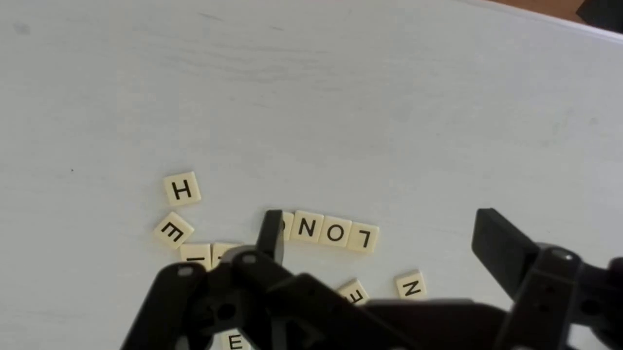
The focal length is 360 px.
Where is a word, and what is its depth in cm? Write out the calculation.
Location: (327, 230)
Edge pixels: (327, 244), (331, 216)
Apparent size = √((331 - 327)² + (244 - 216)²) = 28 px
True size ≈ 1.9 cm
Depth = focal length × true size / apparent size = 360 × 1.9 / 28 = 24.4 cm
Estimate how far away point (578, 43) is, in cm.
22.1
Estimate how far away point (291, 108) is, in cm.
21.5
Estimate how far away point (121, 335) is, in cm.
23.9
